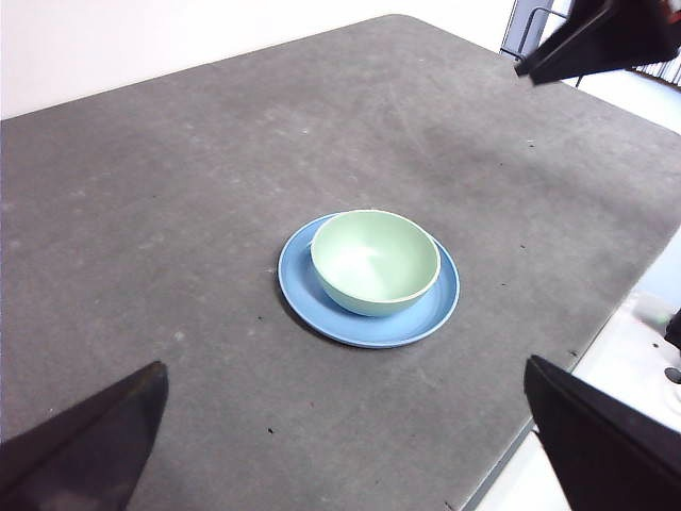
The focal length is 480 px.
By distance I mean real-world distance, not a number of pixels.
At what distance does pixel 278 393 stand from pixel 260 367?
0.106 ft

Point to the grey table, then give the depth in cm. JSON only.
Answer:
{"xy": [161, 213], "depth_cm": 60.2}

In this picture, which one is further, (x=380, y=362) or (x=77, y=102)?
(x=77, y=102)

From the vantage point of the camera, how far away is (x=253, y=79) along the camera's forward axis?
87.8cm

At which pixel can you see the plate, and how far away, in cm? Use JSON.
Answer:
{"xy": [320, 313], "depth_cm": 50.6}

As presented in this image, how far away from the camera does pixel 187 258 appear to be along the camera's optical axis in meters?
0.553

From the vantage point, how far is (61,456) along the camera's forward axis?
83mm

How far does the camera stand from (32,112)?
0.728 meters

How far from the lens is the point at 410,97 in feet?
2.917

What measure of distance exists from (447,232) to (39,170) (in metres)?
0.539

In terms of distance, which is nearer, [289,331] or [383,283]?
[289,331]

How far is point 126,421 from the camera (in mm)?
102

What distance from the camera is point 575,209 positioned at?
693 millimetres

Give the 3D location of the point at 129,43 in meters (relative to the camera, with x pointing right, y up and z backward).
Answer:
(-0.355, 0.345, -0.786)

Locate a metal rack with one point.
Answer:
(521, 21)

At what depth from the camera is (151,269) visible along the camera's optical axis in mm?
534

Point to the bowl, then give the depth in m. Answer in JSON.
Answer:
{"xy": [375, 261], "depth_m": 0.564}

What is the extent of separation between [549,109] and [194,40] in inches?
26.10

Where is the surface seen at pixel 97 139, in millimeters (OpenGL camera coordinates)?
(-360, 167, -697)

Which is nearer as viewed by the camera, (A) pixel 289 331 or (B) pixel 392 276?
(A) pixel 289 331

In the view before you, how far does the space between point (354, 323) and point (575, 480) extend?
0.405 m
